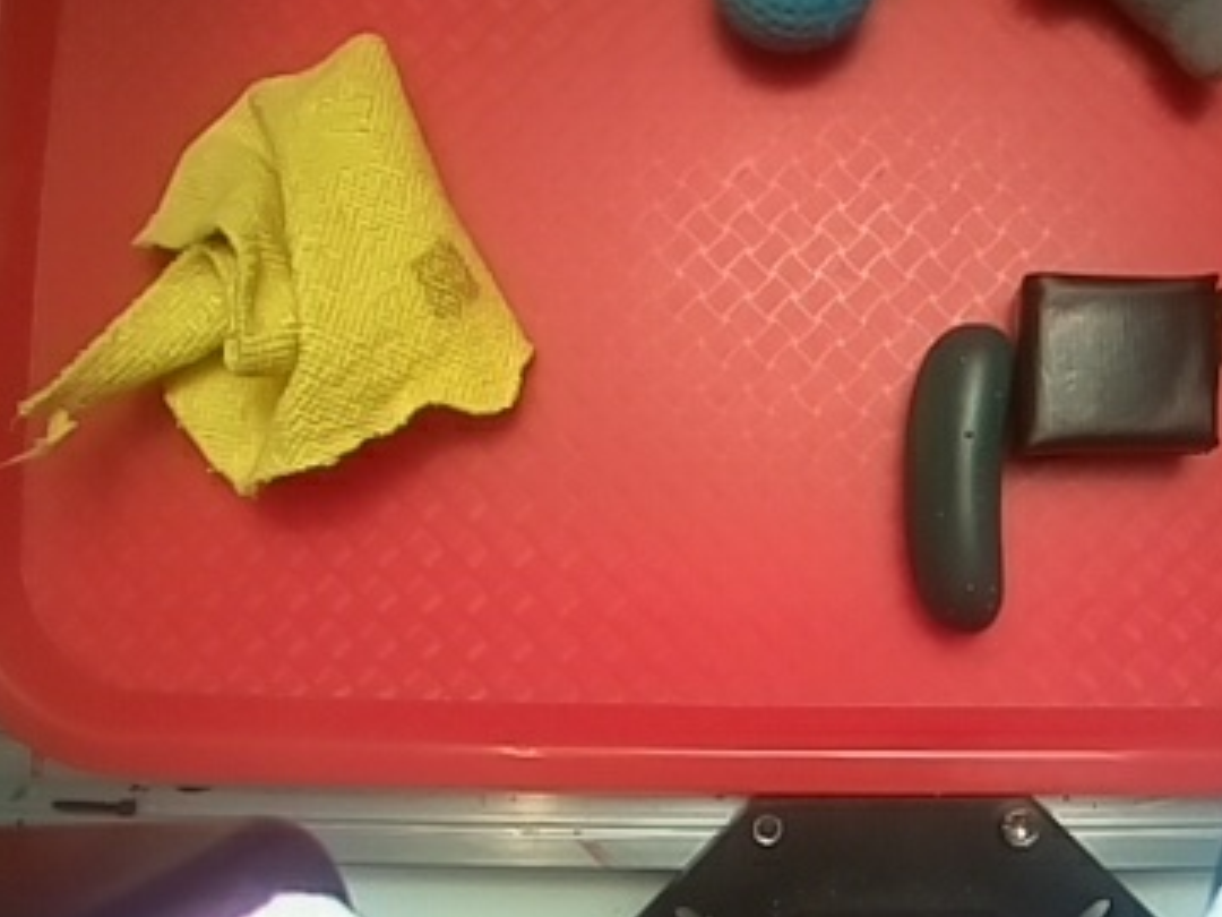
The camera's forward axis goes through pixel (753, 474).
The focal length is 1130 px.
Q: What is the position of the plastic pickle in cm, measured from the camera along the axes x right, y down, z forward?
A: (4.7, 0.0, 25.5)
